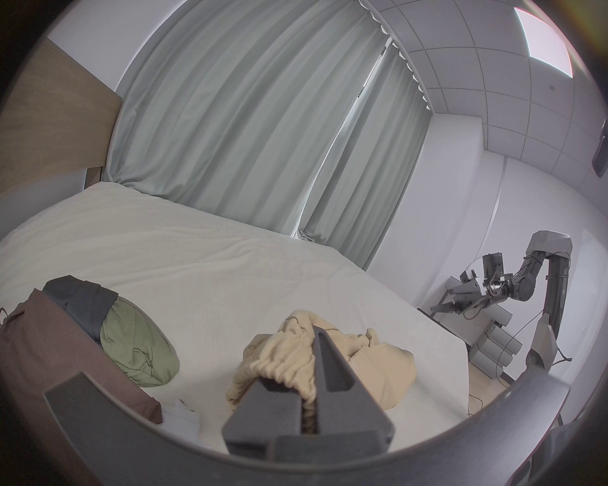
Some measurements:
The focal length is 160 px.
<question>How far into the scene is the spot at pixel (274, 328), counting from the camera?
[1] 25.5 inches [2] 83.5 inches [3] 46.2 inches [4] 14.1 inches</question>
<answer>4</answer>
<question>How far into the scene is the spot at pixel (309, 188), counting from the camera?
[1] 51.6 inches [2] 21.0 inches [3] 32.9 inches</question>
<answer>1</answer>
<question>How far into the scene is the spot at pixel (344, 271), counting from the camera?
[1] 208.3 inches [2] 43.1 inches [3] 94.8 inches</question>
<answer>2</answer>
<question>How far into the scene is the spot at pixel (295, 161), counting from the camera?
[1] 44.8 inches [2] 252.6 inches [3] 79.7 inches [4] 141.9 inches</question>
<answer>1</answer>
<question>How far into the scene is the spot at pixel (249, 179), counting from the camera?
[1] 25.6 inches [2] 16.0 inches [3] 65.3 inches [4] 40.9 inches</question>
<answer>4</answer>
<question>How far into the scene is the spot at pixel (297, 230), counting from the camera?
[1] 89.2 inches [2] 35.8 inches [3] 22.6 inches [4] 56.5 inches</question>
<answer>4</answer>
